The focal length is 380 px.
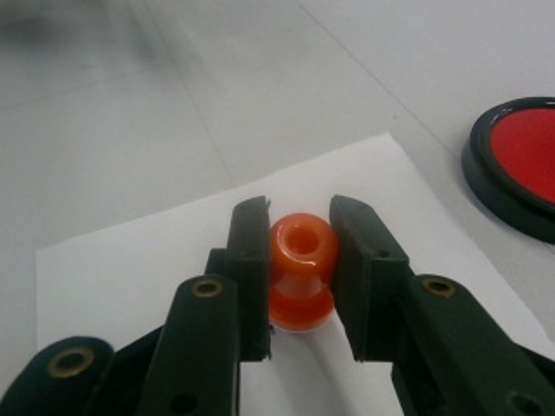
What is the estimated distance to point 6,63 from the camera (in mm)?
217

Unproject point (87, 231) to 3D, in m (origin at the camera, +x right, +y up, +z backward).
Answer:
(-0.075, -0.009, -0.146)

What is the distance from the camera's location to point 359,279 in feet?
0.240

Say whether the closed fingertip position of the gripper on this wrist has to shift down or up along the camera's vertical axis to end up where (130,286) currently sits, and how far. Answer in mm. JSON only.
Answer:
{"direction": "down", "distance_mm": 21}

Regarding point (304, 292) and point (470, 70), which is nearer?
point (304, 292)

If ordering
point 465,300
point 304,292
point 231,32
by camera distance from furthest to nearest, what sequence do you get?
point 231,32 > point 304,292 > point 465,300

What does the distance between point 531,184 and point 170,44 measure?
0.200 meters

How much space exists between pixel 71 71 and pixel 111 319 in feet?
0.514

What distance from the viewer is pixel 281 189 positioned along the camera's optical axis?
0.154 metres

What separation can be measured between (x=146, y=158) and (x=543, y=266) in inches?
6.34

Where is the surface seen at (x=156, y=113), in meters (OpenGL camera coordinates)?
(-0.060, 0.047, -0.187)

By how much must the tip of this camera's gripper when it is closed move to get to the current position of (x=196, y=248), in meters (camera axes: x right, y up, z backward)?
(-0.035, -0.009, -0.027)

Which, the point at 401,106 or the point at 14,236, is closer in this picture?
the point at 14,236

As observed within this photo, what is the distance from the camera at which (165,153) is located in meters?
0.170

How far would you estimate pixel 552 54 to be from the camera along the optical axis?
204 mm

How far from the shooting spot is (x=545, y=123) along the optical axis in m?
0.156

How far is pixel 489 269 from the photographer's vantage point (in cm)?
13.1

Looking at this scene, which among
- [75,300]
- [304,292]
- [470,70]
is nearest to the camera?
[304,292]

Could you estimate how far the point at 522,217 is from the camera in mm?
135

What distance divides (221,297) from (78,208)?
113mm

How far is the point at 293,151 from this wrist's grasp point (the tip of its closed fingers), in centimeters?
6.4

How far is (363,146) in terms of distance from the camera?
169 millimetres

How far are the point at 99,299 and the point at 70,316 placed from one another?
11 millimetres

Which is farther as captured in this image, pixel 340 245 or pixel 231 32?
pixel 231 32

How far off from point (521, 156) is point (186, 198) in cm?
13.1

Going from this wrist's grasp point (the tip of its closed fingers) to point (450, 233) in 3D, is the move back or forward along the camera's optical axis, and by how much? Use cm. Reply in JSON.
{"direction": "forward", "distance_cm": 2.7}

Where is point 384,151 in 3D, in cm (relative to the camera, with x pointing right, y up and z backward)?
(4.6, 2.5, -16.6)
